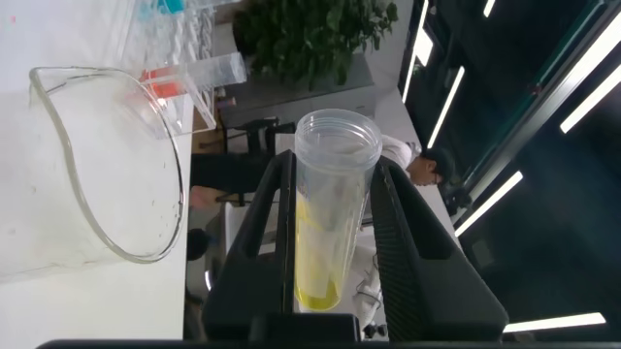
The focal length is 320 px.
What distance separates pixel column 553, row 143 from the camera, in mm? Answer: About 3351 mm.
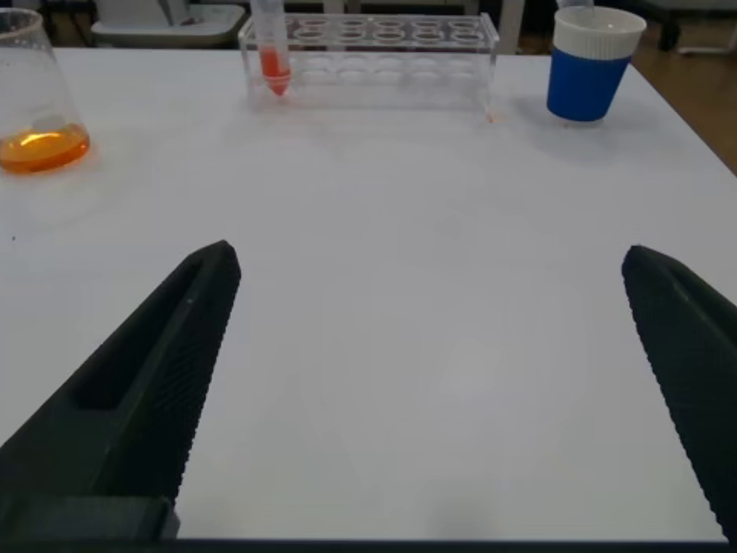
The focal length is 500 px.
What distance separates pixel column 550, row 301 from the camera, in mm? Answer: About 308 mm.
